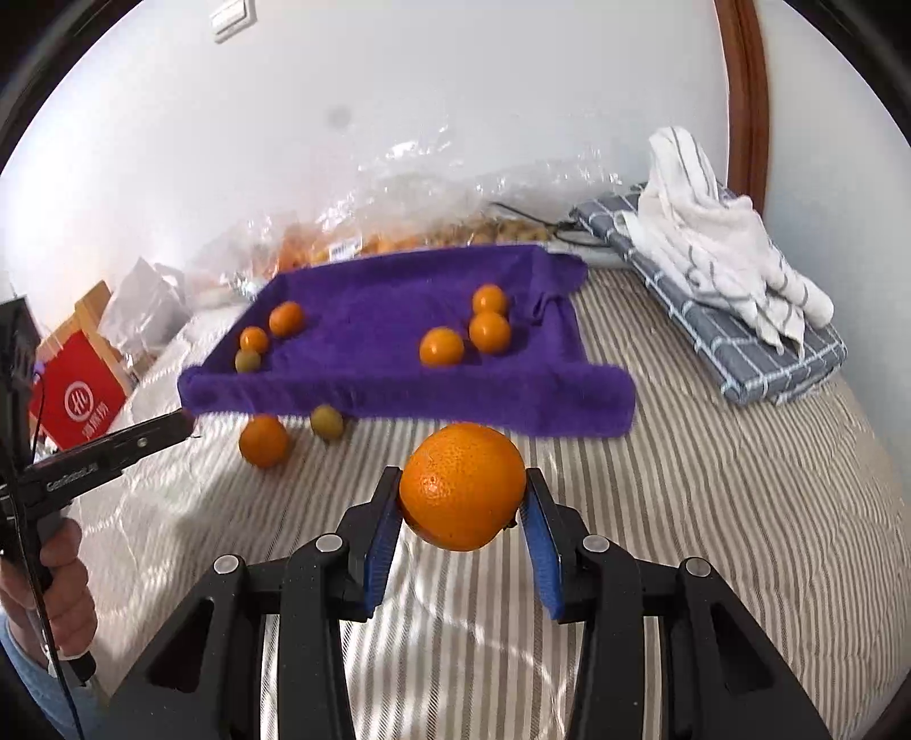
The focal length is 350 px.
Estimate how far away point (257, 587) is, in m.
0.062
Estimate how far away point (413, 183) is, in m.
0.426
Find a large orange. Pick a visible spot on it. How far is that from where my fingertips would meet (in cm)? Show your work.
Where the fingertips would meet: pixel (465, 484), depth ~ 12.9 cm
Large orange: pixel (463, 481), depth ~ 9.5 cm
Ahead = object depth - fingertip depth = 9.5 - 12.9 = -3.4 cm
Right of the fingertips ~ -0.1 cm
Down from the fingertips ~ -1.0 cm
Straight-line distance = sqrt(ahead**2 + right**2 + down**2) = sqrt((-3.4)**2 + (-0.1)**2 + (-1.0)**2) = 3.5 cm
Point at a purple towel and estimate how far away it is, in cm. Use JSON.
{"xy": [371, 309], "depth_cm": 35.6}
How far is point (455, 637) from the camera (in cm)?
13.8
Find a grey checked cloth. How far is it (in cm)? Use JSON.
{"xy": [747, 371], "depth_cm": 19.6}
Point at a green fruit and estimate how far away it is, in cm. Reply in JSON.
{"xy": [327, 422], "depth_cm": 23.2}
